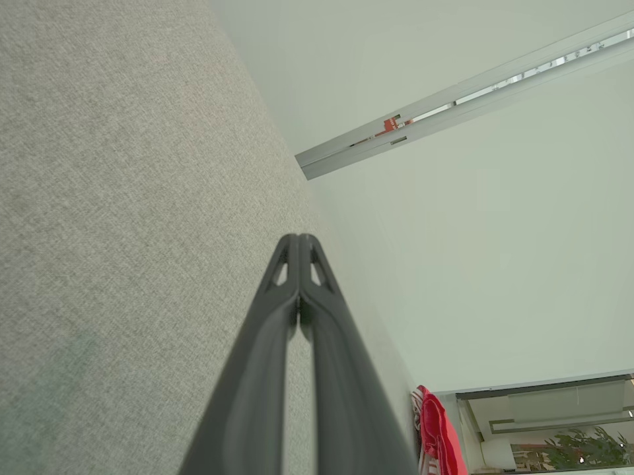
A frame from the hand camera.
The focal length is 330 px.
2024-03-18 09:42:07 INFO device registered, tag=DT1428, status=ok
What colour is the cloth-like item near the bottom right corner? It is mostly red.
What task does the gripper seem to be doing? No clear task; it appears empty
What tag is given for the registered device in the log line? The device's tag is DT1428.
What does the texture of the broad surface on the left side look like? Finely speckled, like woven fabric
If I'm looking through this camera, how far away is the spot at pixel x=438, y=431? 533 mm.
